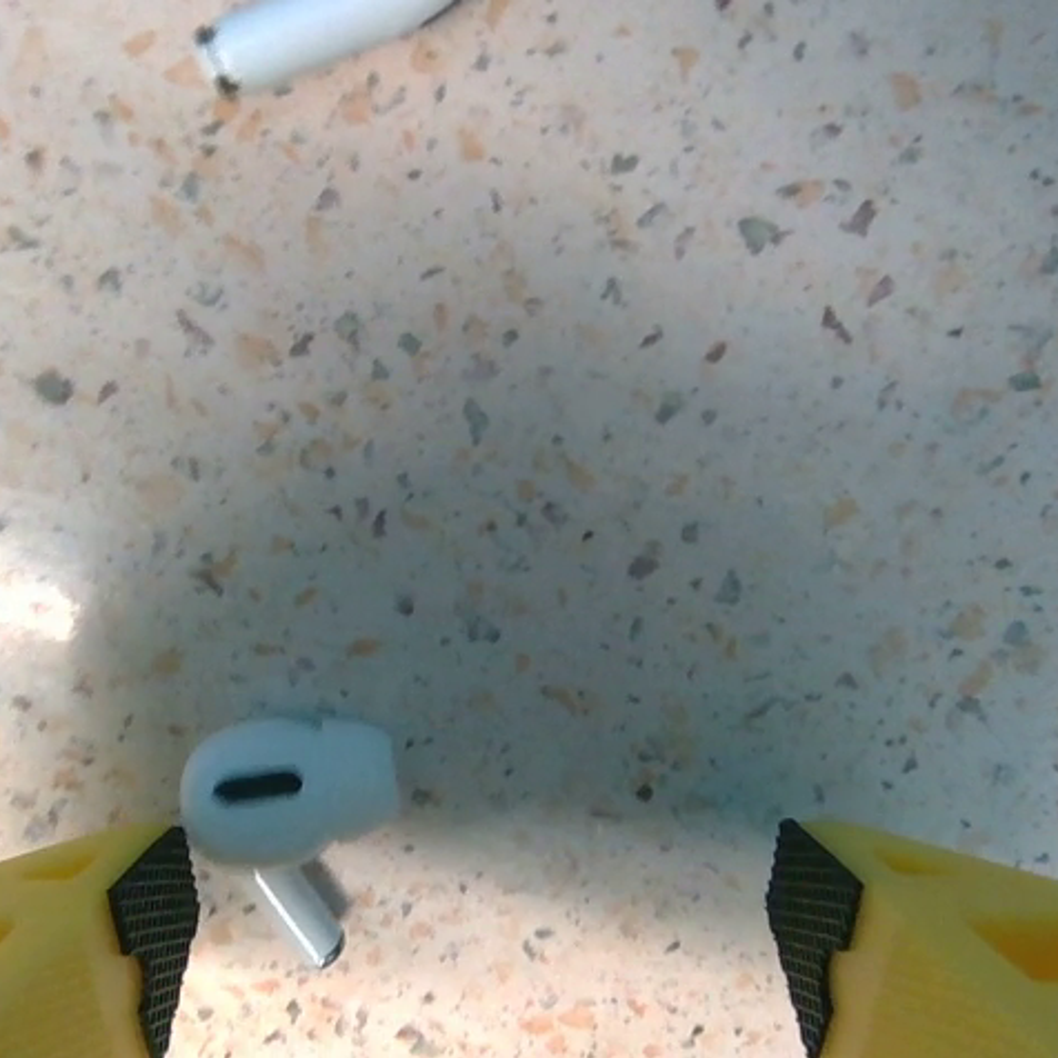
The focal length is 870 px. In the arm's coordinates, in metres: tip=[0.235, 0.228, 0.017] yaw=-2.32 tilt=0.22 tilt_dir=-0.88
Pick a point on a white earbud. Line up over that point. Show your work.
White earbud: pixel (274, 790)
Spot straight below the gripper: (478, 827)
Error right in the picture ≈ -0.021 m
Error up in the picture ≈ 0.011 m
Picture right, in the arm's axes = (cos(yaw), sin(yaw)) = (cos(-2.32), sin(-2.32)) = (-0.681, -0.732)
Picture up, in the arm's axes = (-sin(yaw), cos(yaw)) = (0.732, -0.681)
Move = error right · picture right + error up · picture up = -0.021 · (-0.681, -0.732) + 0.011 · (0.732, -0.681) = (0.022, 0.008) m
Target = tip + move = (0.235, 0.228) + (0.022, 0.008) = (0.257, 0.236) m
Length of the move = √(0.022² + 0.008²) = 0.023 m
Lined up already (within 0.02 m)? 0.023 ≥ 0.02, so no
